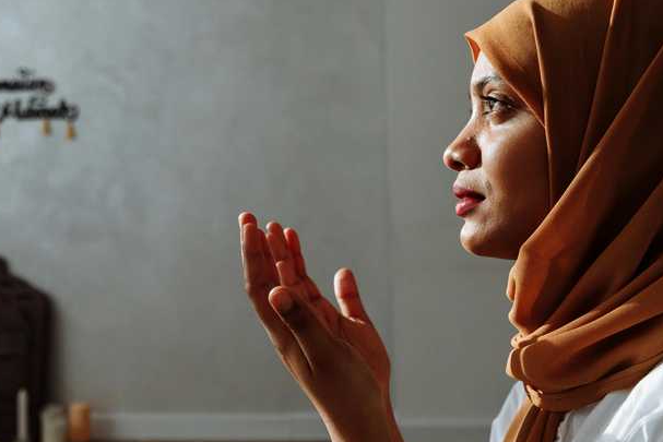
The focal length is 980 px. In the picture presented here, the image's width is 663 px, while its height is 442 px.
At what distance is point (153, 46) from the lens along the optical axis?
4452 millimetres

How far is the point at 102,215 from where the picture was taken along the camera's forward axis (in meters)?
4.49

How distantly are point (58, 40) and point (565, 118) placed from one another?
3841 millimetres

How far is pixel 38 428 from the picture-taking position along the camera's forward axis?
4393 millimetres

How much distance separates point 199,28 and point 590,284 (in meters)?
3.62

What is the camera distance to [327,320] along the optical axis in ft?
3.61

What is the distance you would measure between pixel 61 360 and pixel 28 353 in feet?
0.49

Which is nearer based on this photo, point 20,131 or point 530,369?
point 530,369

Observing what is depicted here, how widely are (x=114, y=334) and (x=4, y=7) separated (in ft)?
5.22

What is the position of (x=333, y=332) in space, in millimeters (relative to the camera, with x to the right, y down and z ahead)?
(3, 125, 1097)

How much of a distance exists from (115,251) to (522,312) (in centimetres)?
358

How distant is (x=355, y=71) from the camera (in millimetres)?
4314

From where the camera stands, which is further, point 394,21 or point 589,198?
point 394,21

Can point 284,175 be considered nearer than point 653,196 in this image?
No

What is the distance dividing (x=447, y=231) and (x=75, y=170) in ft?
5.66

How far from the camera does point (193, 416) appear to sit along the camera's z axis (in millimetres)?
4406

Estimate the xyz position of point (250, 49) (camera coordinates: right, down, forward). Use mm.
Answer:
(-360, -766, 4392)

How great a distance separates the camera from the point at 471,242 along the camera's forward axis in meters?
1.13

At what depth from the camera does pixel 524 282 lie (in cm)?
107

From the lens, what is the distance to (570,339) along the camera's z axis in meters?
1.02

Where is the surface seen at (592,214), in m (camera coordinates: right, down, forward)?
(0.28, -0.01, 1.03)
